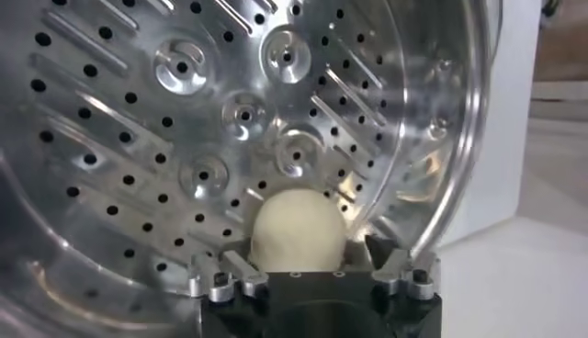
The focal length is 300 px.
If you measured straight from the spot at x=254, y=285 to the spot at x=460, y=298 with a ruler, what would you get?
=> 0.427 meters
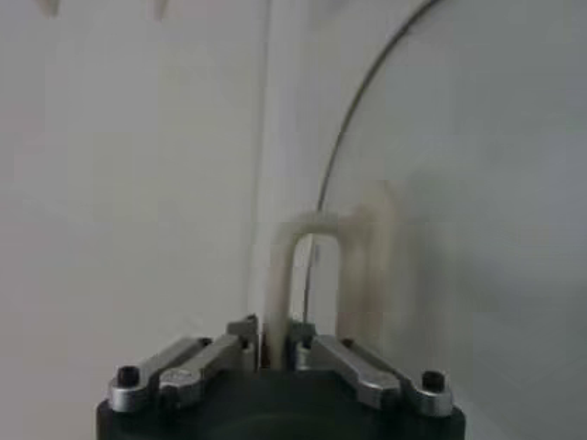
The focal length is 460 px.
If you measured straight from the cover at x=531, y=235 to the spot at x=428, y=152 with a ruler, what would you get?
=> 0.074 meters
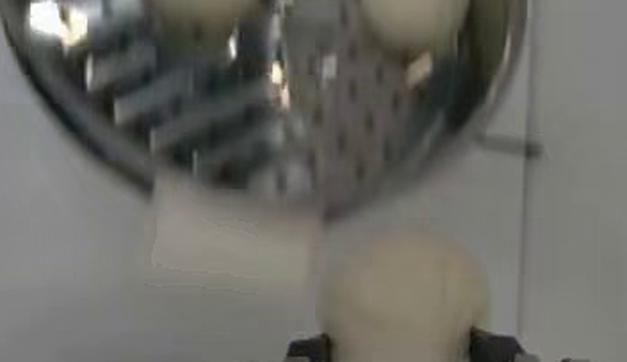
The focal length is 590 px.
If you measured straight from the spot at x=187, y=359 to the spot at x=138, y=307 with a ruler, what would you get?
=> 0.056 meters
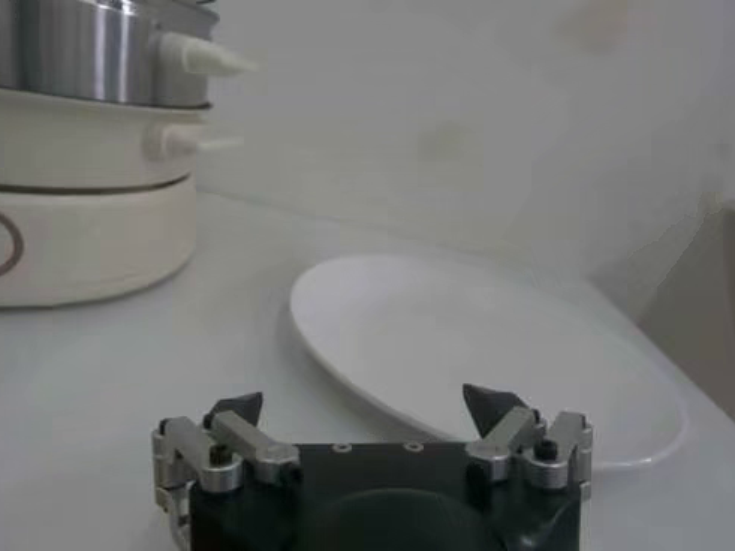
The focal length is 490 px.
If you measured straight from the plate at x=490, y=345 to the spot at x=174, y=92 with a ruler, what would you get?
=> 0.329 meters
